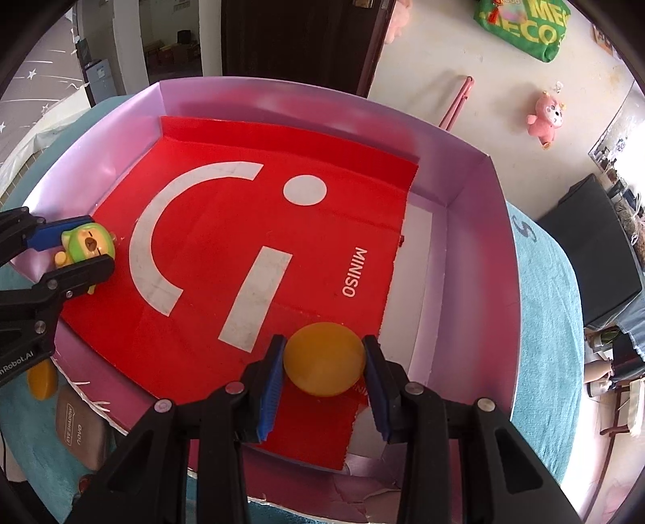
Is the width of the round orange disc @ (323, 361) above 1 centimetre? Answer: Yes.
